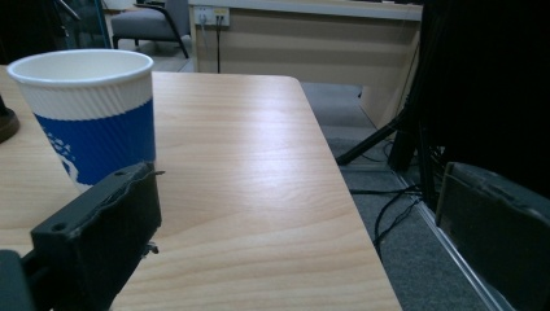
(1) Does this frame include the cup?
Solution: yes
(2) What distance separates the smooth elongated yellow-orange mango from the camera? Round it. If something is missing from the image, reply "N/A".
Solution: N/A
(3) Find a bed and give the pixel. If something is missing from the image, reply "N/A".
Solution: N/A
